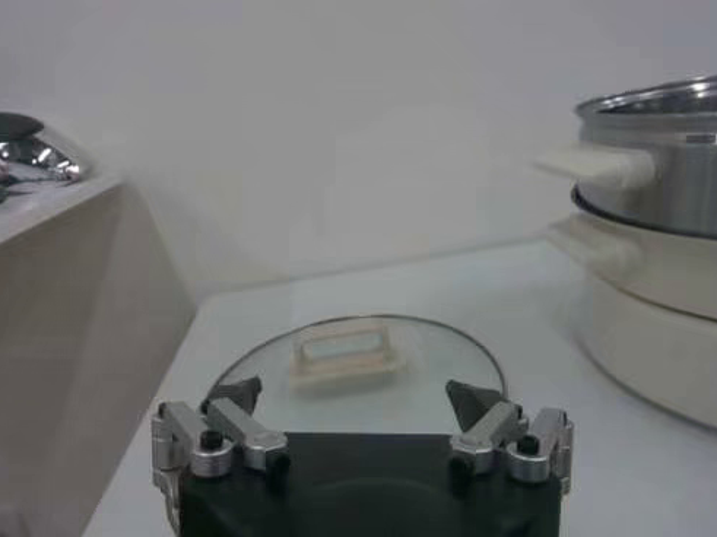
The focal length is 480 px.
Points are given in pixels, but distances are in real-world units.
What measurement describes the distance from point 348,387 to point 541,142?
1.501 ft

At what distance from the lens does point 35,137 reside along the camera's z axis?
0.578 meters

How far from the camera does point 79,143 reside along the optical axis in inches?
25.50

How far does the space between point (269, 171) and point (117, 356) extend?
1.296ft

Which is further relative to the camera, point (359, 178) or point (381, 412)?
point (359, 178)

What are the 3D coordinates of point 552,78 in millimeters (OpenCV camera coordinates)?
(261, -257, 656)

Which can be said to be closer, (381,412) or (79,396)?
(381,412)

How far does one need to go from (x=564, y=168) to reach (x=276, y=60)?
433mm

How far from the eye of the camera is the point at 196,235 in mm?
702

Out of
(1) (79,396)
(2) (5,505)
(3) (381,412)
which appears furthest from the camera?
(2) (5,505)

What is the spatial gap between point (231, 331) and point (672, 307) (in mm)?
460

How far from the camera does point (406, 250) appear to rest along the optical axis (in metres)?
0.729

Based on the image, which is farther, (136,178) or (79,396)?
(79,396)

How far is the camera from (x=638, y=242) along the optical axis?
337mm

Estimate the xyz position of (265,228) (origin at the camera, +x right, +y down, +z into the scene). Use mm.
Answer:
(-139, -59, 705)

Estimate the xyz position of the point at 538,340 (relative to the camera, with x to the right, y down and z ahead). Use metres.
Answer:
(0.179, 0.072, 0.488)

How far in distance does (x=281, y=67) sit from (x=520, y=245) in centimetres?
41.9

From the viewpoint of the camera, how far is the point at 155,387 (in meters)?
0.781

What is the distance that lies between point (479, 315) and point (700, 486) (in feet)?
0.866

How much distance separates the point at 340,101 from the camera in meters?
0.651

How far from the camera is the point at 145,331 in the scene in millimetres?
749

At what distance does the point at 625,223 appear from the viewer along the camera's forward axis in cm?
34.2

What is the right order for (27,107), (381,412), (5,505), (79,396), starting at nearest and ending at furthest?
(381,412) → (27,107) → (79,396) → (5,505)
